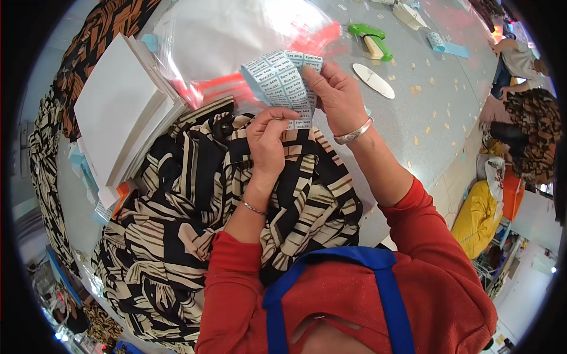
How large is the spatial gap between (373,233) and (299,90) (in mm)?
394

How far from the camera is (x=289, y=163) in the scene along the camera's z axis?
0.307m

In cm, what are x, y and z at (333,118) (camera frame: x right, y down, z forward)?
(5.7, -8.1, 22.4)

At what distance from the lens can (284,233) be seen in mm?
294

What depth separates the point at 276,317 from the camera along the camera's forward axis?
18.6 centimetres

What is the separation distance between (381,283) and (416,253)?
0.208ft

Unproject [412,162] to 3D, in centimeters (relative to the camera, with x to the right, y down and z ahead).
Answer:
(32.5, -4.7, 40.2)

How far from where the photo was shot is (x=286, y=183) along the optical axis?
0.300 meters

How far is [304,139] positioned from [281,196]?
0.104m

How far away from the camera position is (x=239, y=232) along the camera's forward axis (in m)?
0.286

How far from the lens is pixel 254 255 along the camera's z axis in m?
0.293

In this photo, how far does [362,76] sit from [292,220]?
13.94 inches

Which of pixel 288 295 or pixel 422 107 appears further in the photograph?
pixel 422 107

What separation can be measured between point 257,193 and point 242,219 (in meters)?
0.051

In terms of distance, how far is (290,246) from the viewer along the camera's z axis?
11.39 inches

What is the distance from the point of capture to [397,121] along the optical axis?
0.378m

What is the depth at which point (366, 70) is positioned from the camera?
0.344 meters

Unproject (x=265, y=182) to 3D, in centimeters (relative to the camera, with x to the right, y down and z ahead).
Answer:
(-3.7, 0.3, 27.7)

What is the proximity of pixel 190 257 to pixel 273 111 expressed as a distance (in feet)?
0.943
